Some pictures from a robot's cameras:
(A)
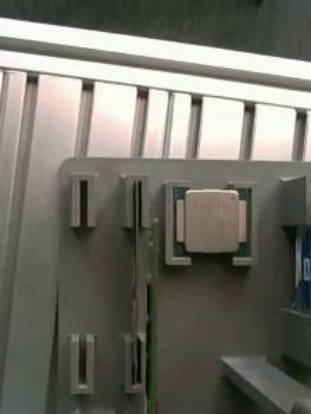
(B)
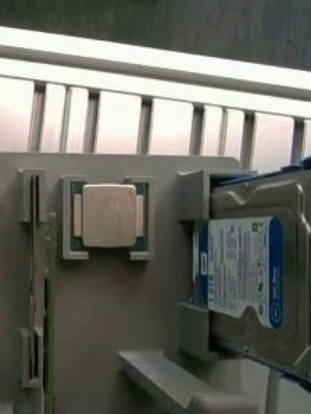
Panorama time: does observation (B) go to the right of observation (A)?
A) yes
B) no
A) yes
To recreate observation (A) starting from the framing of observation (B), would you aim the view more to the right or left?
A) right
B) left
B) left
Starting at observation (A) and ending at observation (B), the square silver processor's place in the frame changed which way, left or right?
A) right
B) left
B) left
